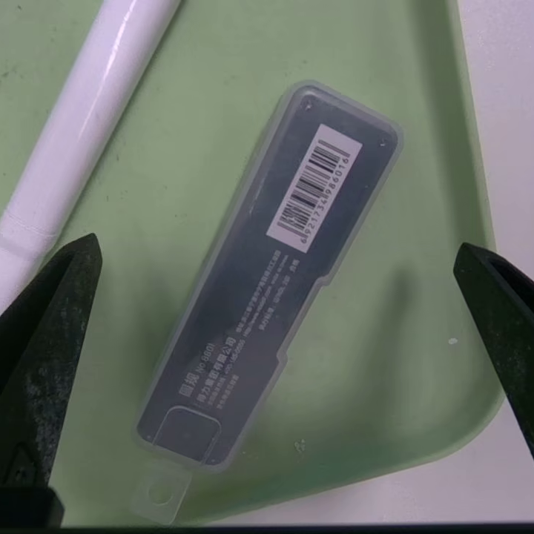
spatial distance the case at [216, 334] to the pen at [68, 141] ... 2.7 inches.
